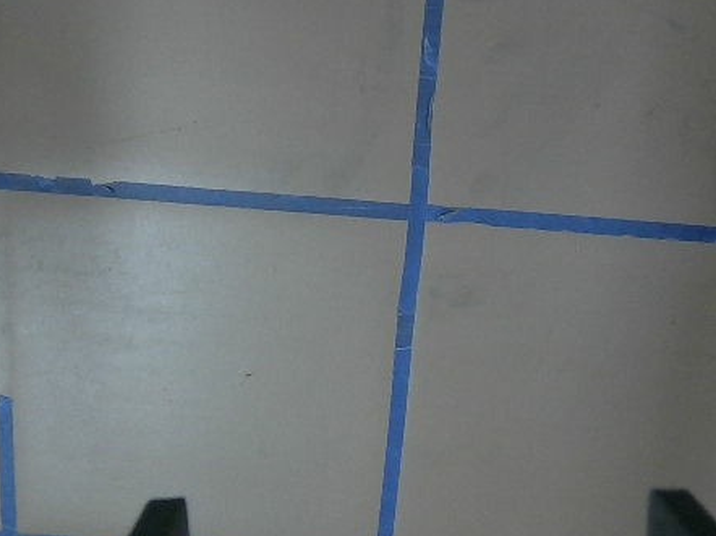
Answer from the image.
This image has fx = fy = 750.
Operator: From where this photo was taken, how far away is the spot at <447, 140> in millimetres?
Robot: The spot at <447, 140> sits about 420 mm away.
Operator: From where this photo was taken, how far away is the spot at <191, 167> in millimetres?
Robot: The spot at <191, 167> sits about 428 mm away.
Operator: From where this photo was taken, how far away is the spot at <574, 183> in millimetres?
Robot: The spot at <574, 183> sits about 424 mm away.
